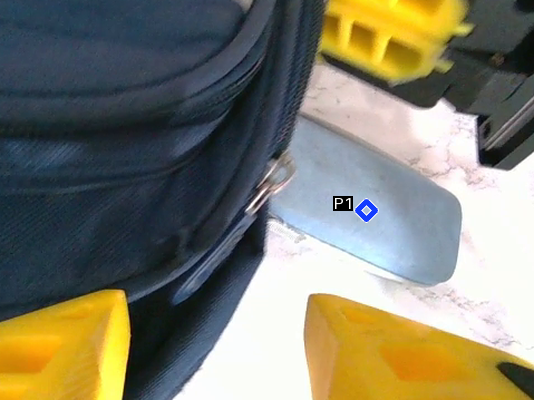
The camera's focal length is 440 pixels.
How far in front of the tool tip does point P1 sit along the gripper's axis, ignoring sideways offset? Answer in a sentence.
The remaining forward travel before the fingers are even with point P1 is 6.6 inches.
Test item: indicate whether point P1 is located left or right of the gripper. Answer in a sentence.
The side of the gripper that point P1 is on is the right.
